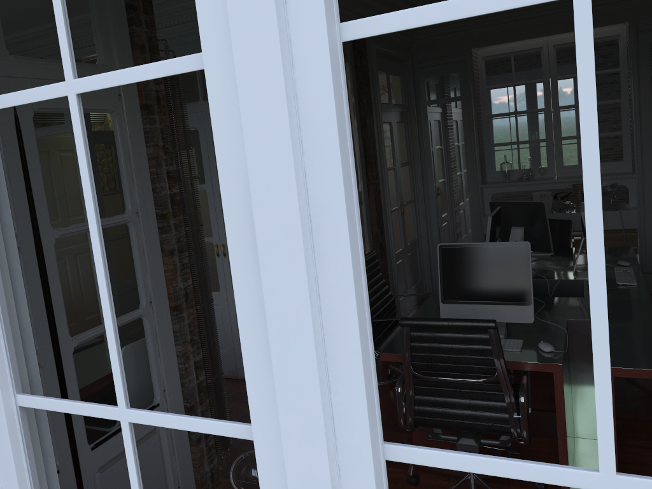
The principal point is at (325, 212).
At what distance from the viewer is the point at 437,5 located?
637 mm

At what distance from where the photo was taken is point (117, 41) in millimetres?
2461

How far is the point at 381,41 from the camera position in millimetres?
5341

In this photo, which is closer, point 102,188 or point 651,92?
point 102,188

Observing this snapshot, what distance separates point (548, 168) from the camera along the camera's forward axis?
614cm

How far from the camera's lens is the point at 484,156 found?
21.0 feet

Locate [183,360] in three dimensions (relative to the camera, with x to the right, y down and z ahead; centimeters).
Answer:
(-69, 71, 273)

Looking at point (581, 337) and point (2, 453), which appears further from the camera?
point (581, 337)

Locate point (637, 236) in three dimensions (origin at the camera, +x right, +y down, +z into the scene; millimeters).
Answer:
(3076, 233, 5575)

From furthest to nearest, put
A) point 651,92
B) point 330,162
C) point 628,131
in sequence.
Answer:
point 628,131, point 651,92, point 330,162

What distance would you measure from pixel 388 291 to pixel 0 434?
3230 millimetres

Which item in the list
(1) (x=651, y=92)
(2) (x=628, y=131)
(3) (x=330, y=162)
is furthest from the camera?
(2) (x=628, y=131)

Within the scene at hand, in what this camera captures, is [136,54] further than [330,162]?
Yes

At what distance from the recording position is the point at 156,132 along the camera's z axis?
2637 mm

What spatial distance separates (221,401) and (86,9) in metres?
3.02

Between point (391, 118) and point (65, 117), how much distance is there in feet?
12.7

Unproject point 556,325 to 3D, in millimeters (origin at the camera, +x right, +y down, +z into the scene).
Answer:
(1230, 599, 3013)

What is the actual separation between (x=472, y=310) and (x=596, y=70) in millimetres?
3994

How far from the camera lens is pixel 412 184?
6186 millimetres

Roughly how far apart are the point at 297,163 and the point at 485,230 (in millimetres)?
5784

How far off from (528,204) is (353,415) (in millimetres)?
3953

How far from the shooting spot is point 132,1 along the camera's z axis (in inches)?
100

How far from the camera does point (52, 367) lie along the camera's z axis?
2.11m
